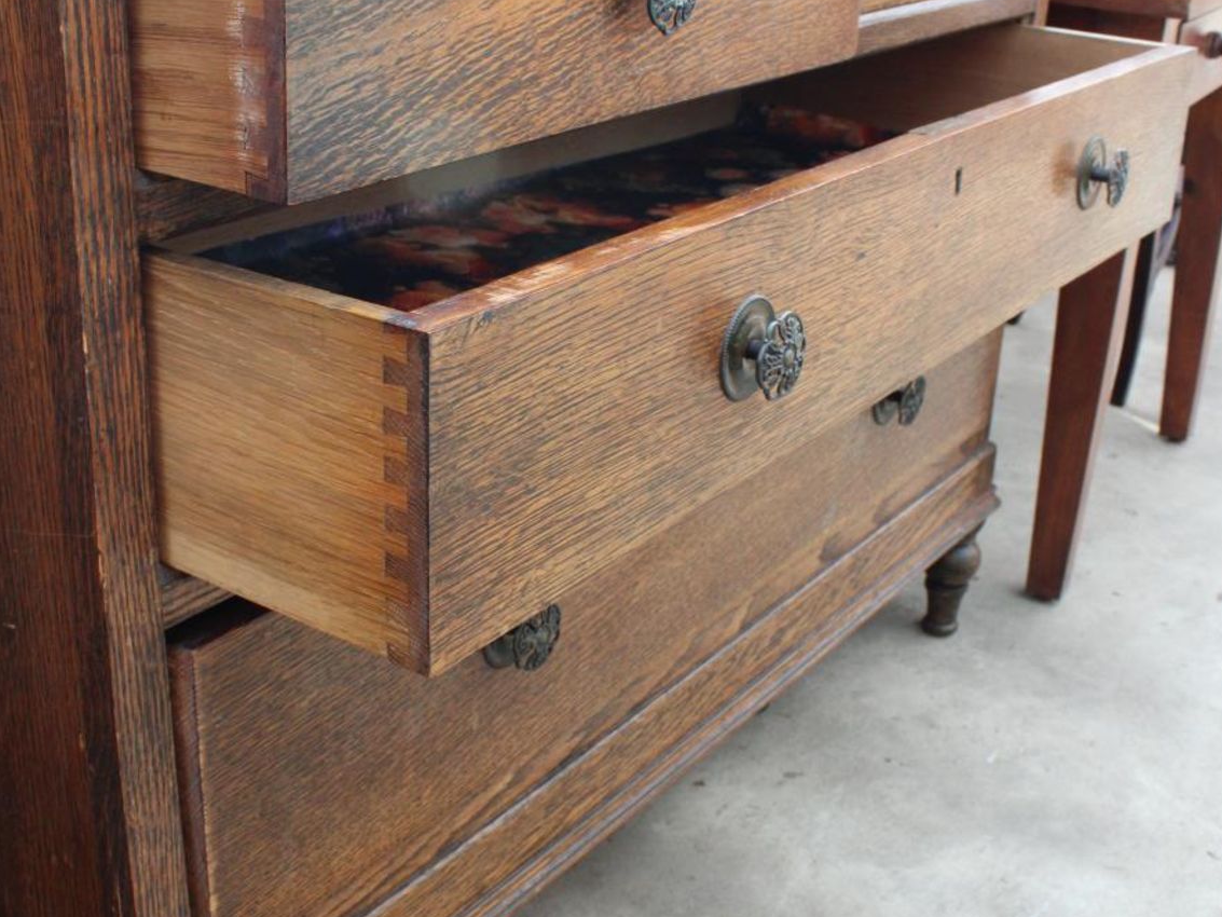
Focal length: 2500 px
Q1. Between the open drawer @ <626, 332> and pixel <43, 134>, what's the distance (cm)? Roughly is fine. Write numbers in words.
A1. Forty-two centimetres.

Q2. Report the depth value at the open drawer @ <626, 332>. [cm] Roughly is fine. Write numbers in words.
A2. One hundred seventy-three centimetres.

Q3. Please report the distance between the lens and pixel <135, 468>. [cm] Roughly is fine. Write numbers in words.
A3. One hundred seventy-six centimetres.

Q4. What's the camera's distance to pixel <475, 65> (cm)? Roughly is fine. Write numbers in words.
A4. One hundred seventy-two centimetres.

